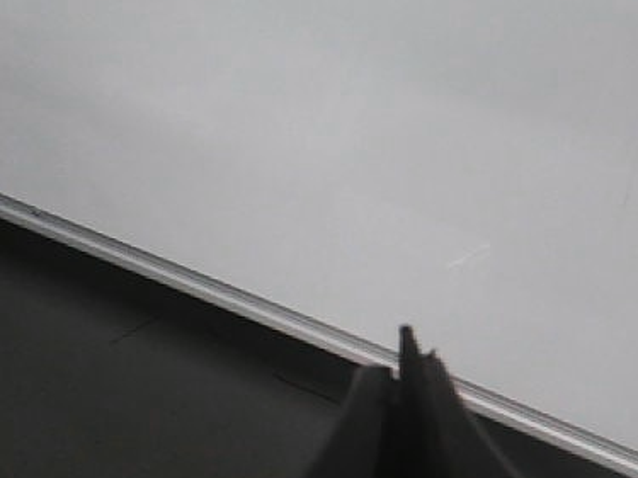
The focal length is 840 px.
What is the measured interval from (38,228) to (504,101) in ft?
1.099

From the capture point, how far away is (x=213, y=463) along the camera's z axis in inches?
47.22

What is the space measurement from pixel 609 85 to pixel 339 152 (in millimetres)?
155

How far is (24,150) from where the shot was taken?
0.569 meters

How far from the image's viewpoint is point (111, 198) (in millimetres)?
557

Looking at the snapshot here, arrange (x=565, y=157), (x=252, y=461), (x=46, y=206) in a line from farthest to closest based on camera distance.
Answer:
(x=252, y=461) > (x=46, y=206) > (x=565, y=157)

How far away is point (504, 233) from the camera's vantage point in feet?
1.507

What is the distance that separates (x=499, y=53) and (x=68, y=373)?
1.009 metres

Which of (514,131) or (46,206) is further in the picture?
(46,206)

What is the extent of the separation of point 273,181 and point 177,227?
0.080 metres

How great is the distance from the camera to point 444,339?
19.84 inches

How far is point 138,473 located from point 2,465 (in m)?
0.185

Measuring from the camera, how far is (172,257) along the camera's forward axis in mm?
559

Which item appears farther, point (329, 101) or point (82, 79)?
point (82, 79)

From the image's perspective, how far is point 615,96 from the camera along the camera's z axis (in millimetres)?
404

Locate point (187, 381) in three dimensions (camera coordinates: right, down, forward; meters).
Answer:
(-0.189, 0.207, 1.256)

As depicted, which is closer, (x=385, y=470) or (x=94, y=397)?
(x=385, y=470)

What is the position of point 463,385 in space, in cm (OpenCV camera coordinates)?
(8.9, 8.9, 51.2)

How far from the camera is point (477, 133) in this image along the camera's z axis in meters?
0.441

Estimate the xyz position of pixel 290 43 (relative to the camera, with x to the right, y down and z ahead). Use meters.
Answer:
(-0.016, -0.108, 0.463)

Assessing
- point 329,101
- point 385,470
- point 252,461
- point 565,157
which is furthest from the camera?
point 252,461

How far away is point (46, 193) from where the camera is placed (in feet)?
1.894

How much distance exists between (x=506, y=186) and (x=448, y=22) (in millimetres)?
93
